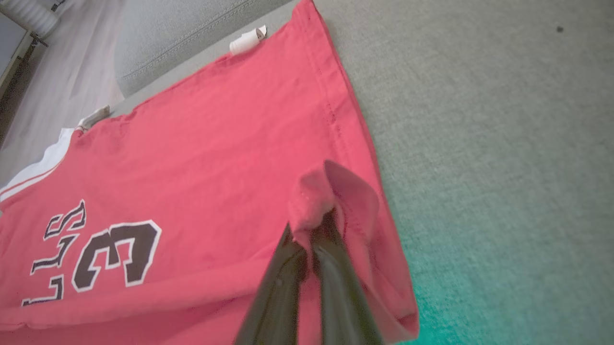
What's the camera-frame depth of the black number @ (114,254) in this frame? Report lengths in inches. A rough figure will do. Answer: ~6 inches.
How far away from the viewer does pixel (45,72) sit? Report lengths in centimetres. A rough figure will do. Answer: ~170 centimetres.
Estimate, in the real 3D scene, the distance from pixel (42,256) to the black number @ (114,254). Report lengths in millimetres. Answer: ~104 millimetres.
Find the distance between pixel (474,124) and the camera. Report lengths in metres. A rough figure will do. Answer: ~0.12 metres.
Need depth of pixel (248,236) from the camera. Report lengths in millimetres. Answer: ~130 millimetres.
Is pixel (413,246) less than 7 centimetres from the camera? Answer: No.
